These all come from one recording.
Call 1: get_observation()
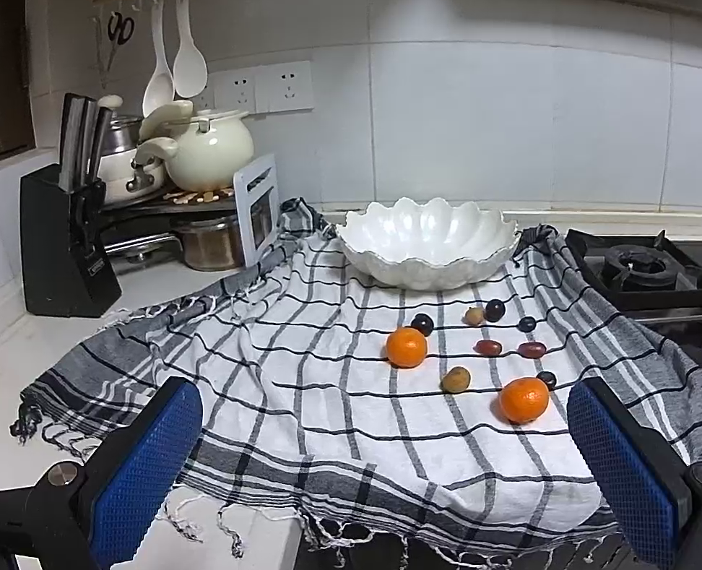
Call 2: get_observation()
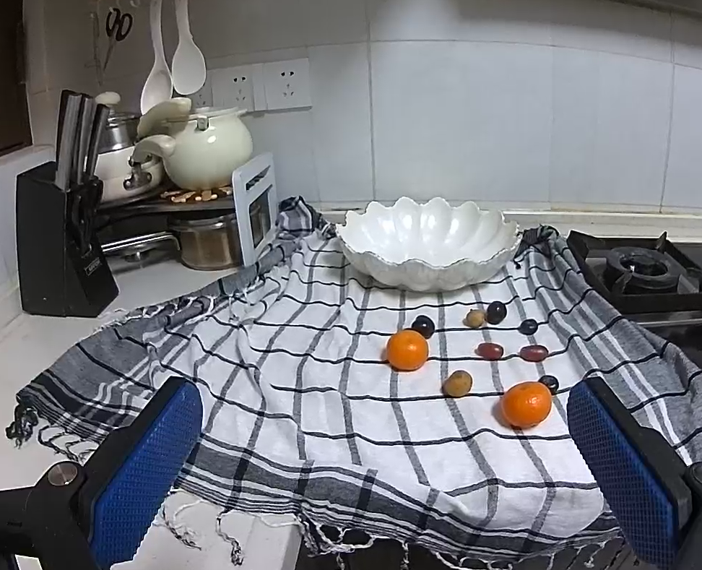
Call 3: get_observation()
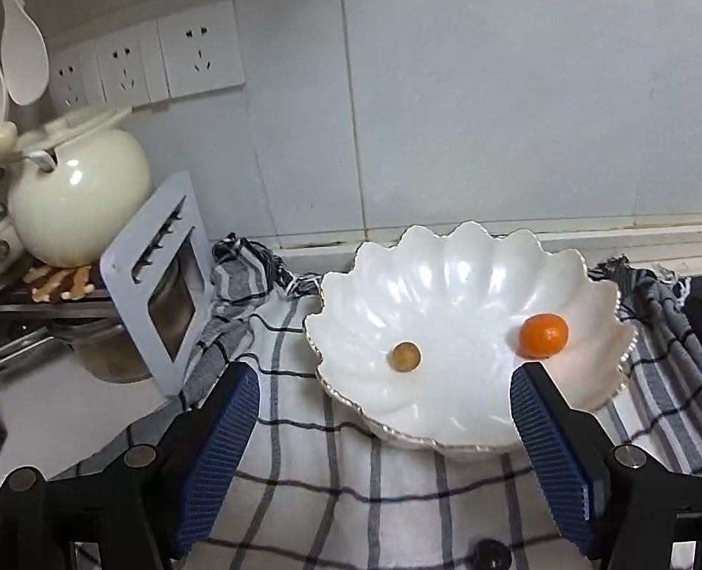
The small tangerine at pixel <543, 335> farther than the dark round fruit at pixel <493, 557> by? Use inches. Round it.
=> 5 inches
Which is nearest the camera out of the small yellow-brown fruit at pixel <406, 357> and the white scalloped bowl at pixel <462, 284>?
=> The small yellow-brown fruit
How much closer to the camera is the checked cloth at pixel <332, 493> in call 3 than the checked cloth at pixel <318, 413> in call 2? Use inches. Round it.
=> 4 inches
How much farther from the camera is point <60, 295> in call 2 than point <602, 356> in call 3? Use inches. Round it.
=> 9 inches
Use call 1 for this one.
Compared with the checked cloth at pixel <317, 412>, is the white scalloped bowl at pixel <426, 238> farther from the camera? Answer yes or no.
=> Yes
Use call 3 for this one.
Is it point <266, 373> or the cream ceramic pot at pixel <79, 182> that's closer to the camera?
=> The cream ceramic pot at pixel <79, 182>
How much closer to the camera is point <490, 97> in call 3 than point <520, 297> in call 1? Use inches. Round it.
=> 7 inches
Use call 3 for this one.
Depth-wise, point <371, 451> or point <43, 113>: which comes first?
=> Point <371, 451>
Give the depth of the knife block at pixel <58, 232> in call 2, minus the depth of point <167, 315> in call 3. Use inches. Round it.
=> 4 inches
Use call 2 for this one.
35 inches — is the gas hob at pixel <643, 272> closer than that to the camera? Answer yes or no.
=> Yes
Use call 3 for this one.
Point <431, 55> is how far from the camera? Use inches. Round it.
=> 15 inches
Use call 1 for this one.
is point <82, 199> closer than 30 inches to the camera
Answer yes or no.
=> Yes
